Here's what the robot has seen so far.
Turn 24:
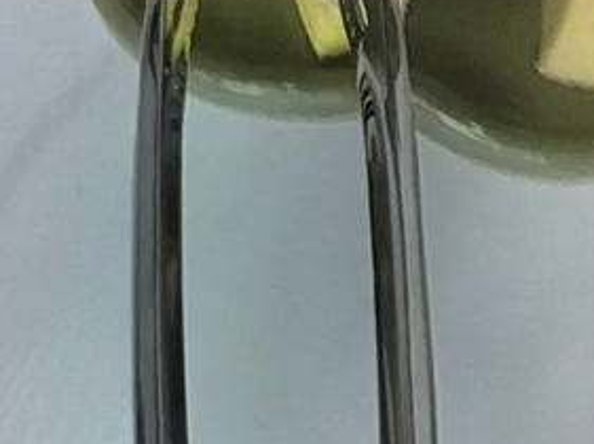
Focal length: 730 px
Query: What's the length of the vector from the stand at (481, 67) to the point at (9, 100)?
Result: 159mm.
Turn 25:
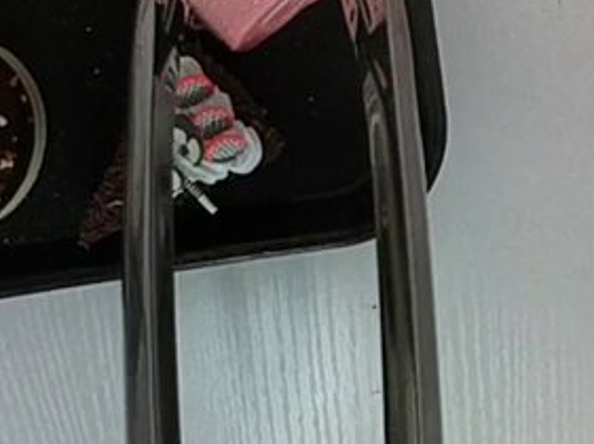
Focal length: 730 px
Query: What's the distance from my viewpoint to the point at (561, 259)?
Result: 261mm.
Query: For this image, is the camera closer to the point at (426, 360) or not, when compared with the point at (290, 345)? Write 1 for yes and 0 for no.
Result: 1
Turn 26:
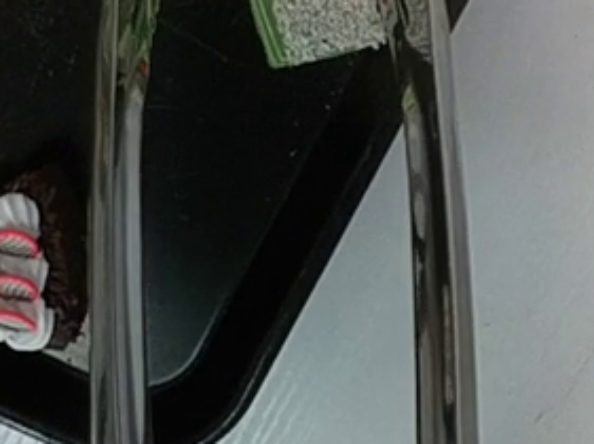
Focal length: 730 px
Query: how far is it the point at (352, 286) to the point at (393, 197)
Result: 31mm.
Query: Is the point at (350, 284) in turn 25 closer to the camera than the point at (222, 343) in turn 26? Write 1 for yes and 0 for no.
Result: 0
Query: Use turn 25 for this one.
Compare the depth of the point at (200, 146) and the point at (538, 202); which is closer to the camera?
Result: The point at (200, 146).
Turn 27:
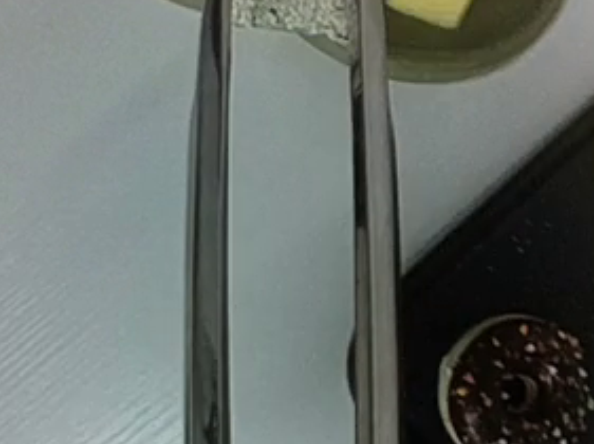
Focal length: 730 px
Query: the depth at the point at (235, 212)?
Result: 325mm.
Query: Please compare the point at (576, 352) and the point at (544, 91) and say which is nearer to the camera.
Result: The point at (576, 352).
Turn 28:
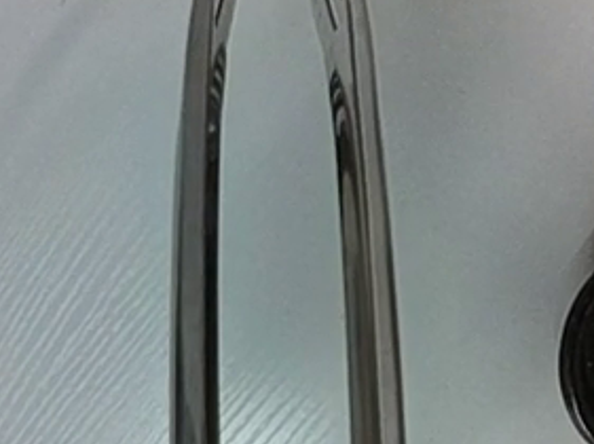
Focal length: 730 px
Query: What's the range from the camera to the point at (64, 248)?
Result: 245mm.
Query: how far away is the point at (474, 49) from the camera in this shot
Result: 243mm.
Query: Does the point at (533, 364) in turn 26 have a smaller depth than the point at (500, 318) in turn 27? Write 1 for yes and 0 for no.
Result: 1
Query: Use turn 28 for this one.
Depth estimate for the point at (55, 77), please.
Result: 246mm.
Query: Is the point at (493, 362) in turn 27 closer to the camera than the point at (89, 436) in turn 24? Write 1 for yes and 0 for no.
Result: 0
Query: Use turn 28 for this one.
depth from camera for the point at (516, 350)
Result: 240mm.
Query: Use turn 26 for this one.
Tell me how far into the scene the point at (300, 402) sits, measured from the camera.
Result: 232mm.
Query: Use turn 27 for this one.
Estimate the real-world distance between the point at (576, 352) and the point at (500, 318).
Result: 37mm.
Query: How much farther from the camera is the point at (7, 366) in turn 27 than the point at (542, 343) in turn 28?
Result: 69mm.
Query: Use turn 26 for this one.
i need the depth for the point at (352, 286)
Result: 228mm.
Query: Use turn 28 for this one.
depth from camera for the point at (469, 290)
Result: 241mm.
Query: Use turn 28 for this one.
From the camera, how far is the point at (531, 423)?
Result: 239mm.
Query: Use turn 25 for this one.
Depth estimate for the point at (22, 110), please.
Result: 223mm.
